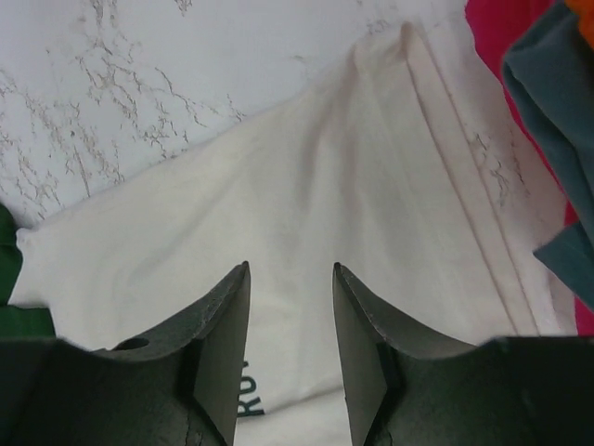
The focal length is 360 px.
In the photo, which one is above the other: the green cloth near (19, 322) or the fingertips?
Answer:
the fingertips
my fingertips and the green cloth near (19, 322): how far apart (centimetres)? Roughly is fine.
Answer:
36 centimeters
